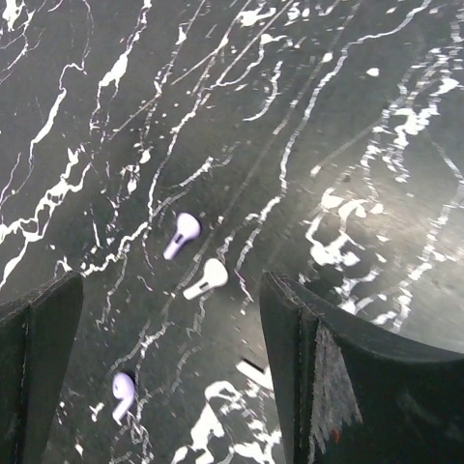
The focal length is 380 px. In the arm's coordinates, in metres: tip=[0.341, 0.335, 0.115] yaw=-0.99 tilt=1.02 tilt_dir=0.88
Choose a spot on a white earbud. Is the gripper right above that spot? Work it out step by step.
White earbud: pixel (215, 277)
Where the gripper would land: (238, 272)
Gap right in the image: about -0.015 m
Gap up in the image: about -0.003 m
Image right, in the arm's axes = (cos(yaw), sin(yaw)) = (cos(-0.99), sin(-0.99)) = (0.549, -0.836)
Image up, in the arm's axes = (-sin(yaw), cos(yaw)) = (0.836, 0.549)
Move = gap right * image right + gap up * image up = -0.015 * (0.549, -0.836) + (-0.003) * (0.836, 0.549) = (-0.011, 0.011) m
Goal = tip + move = (0.341, 0.335) + (-0.011, 0.011) = (0.330, 0.346) m
Length of the move = sqrt((-0.011)^2 + 0.011^2) = 0.016 m
Lined up (within 0.02 m)? 0.016 < 0.02, so yes
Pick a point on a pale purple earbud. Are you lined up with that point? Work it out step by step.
Pale purple earbud: pixel (123, 382)
Where the gripper would land: (238, 272)
Gap right in the image: about -0.080 m
Gap up in the image: about -0.074 m
Image right, in the arm's axes = (cos(yaw), sin(yaw)) = (cos(-0.99), sin(-0.99)) = (0.549, -0.836)
Image up, in the arm's axes = (-sin(yaw), cos(yaw)) = (0.836, 0.549)
Move = gap right * image right + gap up * image up = -0.080 * (0.549, -0.836) + (-0.074) * (0.836, 0.549) = (-0.106, 0.026) m
Goal = tip + move = (0.341, 0.335) + (-0.106, 0.026) = (0.235, 0.361) m
Length of the move = sqrt((-0.106)^2 + 0.026^2) = 0.109 m
Lined up (within 0.02 m)? 0.109 >= 0.02, so no
